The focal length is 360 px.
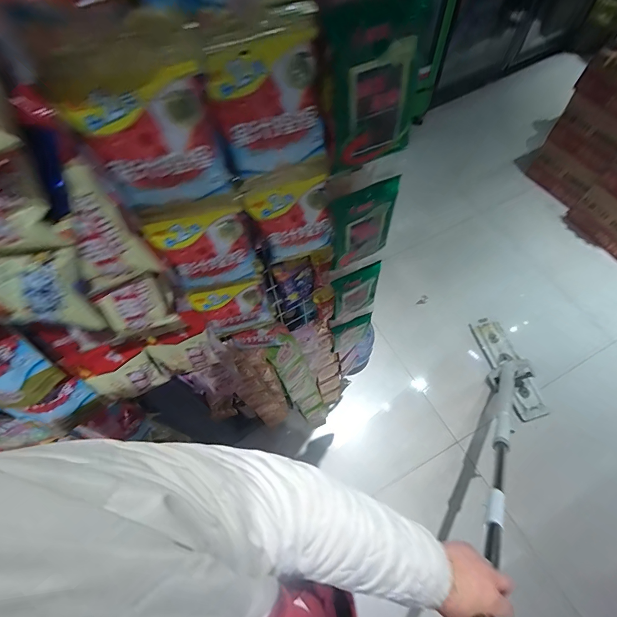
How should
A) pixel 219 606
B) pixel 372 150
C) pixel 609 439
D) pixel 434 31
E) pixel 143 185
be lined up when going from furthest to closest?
pixel 434 31 → pixel 609 439 → pixel 372 150 → pixel 143 185 → pixel 219 606

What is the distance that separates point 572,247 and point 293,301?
1.590 m

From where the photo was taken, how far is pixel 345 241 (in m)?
0.449

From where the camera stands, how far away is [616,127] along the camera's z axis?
1.367 m

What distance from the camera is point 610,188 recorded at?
1.471 meters

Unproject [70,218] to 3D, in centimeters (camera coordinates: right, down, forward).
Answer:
(-17.5, -6.6, 26.6)

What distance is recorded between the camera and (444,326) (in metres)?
1.468

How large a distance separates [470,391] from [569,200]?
1.041 meters

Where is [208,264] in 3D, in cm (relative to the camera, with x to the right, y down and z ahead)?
(-11.0, -4.8, 39.6)

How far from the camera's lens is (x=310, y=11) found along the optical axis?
0.849ft

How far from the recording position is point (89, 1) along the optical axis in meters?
0.184

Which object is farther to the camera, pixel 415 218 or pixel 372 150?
pixel 415 218

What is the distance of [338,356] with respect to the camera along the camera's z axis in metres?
1.062

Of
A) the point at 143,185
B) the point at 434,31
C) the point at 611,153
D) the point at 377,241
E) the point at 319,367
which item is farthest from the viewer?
the point at 434,31

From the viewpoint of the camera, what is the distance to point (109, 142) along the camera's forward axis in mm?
258

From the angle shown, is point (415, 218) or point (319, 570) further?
point (415, 218)

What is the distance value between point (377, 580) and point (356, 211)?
398 millimetres

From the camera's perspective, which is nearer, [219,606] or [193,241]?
[219,606]

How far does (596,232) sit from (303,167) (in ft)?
5.846

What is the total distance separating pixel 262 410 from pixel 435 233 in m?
1.172

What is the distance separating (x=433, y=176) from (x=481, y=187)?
9.68 inches

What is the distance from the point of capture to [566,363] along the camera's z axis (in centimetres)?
140.3

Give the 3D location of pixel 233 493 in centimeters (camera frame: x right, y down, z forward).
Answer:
(-5.1, 12.5, 24.5)
